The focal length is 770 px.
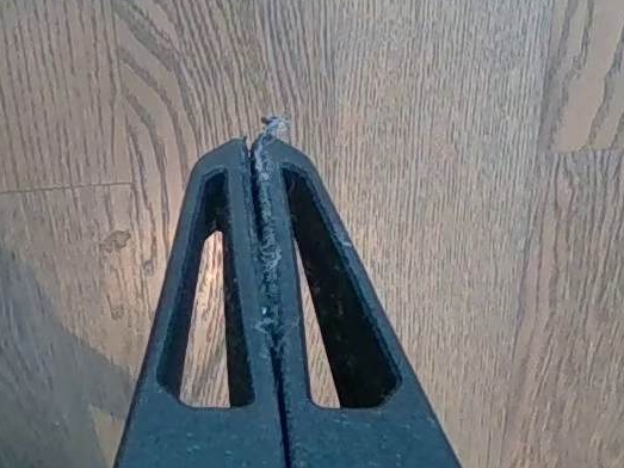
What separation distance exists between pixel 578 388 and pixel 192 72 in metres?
0.349

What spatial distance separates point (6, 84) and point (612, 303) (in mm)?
416

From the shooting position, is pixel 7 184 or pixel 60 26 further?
pixel 7 184

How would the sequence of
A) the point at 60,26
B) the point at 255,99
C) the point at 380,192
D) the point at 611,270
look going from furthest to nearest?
the point at 611,270, the point at 380,192, the point at 255,99, the point at 60,26

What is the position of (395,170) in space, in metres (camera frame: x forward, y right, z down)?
(0.485, 0.048, -0.039)

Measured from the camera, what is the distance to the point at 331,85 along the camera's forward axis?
1.499ft

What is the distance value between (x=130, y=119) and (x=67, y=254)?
0.103 meters

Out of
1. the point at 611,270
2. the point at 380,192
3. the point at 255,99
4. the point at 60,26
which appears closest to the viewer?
the point at 60,26

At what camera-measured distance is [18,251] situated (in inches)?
18.89

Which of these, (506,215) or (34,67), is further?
(506,215)

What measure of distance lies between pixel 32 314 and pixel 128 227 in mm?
94

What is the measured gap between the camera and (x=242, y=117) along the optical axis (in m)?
0.459

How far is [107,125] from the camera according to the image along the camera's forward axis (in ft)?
1.477

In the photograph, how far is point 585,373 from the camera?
0.572m

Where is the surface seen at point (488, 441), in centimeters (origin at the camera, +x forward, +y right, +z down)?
(58.9, 12.2, 14.8)

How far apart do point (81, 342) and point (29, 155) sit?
139 millimetres

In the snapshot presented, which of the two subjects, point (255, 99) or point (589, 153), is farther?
point (589, 153)

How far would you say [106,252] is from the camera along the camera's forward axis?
488mm

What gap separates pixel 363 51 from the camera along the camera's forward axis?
450 millimetres

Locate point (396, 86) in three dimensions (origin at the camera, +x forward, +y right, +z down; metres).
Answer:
(0.462, 0.047, -0.087)

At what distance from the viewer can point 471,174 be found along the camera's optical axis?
0.493 m

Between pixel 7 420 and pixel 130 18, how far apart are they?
307 millimetres

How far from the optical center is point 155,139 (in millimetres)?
458
